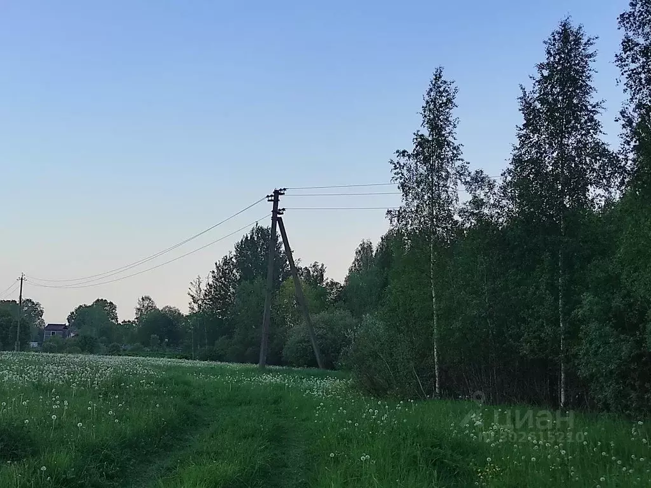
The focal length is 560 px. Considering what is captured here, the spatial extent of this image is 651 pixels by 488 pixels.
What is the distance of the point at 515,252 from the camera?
54.7 ft

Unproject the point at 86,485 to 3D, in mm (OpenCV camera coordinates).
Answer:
(-3063, 3092, 7115)

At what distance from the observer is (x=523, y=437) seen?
10084mm

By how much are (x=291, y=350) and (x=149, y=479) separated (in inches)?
1473

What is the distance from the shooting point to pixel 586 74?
16.8 metres

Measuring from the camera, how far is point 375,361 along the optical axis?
64.7 ft

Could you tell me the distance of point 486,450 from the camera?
9092mm

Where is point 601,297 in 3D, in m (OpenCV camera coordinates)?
(6.71, 1.29, 13.48)

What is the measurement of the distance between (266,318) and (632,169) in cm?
2227

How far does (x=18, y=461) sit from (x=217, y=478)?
2.71 m

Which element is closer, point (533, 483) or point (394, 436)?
point (533, 483)

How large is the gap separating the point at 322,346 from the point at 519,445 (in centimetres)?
3428

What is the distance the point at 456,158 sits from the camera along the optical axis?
19.9 metres

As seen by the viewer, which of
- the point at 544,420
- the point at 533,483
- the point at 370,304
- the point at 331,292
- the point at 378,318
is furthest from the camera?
the point at 331,292

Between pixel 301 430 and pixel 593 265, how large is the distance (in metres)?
8.77

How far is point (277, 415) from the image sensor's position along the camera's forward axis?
534 inches

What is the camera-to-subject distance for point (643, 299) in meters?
12.2

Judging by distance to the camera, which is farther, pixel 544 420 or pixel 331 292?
pixel 331 292

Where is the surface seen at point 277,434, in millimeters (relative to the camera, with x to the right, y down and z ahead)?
(-942, 3750, 10938)

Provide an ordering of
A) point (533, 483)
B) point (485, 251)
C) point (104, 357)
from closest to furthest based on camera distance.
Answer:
point (533, 483) < point (485, 251) < point (104, 357)

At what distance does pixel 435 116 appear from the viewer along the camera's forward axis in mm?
20310

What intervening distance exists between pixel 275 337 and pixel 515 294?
3956cm
